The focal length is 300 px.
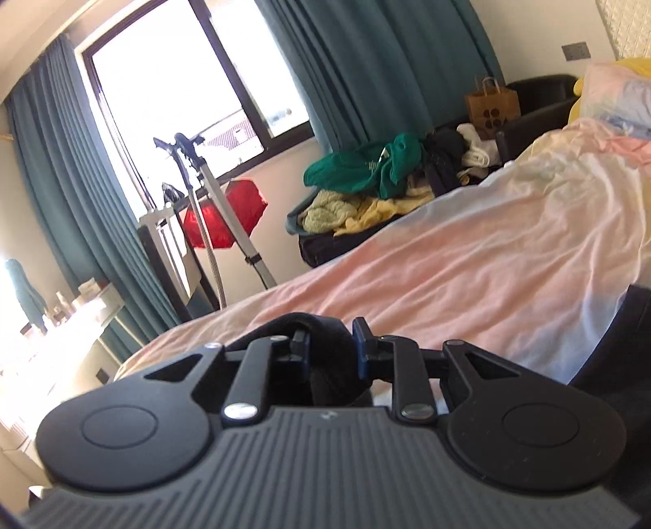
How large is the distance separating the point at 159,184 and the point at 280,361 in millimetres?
2065

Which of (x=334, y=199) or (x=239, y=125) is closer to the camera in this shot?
(x=334, y=199)

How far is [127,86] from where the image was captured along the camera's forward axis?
147.2 centimetres

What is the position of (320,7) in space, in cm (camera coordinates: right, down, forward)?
(-6.3, -136.4, 129.0)

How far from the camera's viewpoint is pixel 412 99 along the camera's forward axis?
1.515m

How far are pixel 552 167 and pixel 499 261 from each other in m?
0.324

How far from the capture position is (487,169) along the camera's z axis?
1125 mm

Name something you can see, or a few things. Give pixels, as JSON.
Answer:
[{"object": "black garment", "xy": [326, 366]}]

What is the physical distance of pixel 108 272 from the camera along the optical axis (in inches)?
60.83

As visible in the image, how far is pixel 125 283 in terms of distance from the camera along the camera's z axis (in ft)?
5.138

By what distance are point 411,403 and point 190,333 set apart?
0.568 m

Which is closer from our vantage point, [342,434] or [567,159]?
[342,434]

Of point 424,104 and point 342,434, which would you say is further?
point 424,104

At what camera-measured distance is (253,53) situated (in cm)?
149.8

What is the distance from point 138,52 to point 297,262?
1.825 m

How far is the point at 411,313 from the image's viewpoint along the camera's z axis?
381 millimetres

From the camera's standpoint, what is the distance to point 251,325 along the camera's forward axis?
0.494 metres

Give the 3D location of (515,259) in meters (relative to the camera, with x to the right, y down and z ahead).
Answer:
(0.256, 0.009, 0.368)
